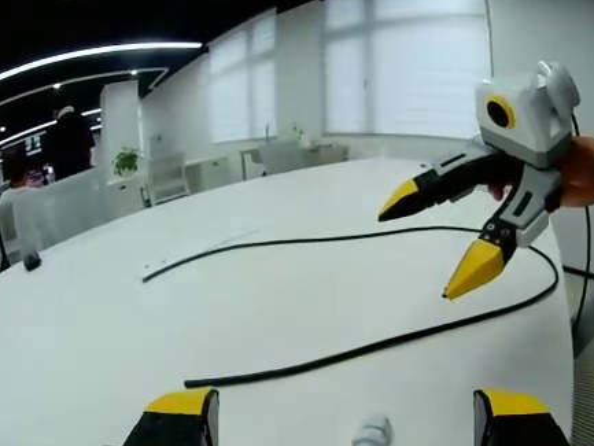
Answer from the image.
Checking the spot at <255, 229> against the spot at <291, 51>, the farther from the camera turns out to be the spot at <291, 51>.
The depth of the spot at <261, 181> exceeds that of the spot at <486, 199> by 1.6 feet.
The camera is separated from the spot at <172, 107> by 18.4 feet.
Of the pair the spot at <376, 136> and the spot at <120, 390>, the one farther out is the spot at <376, 136>.
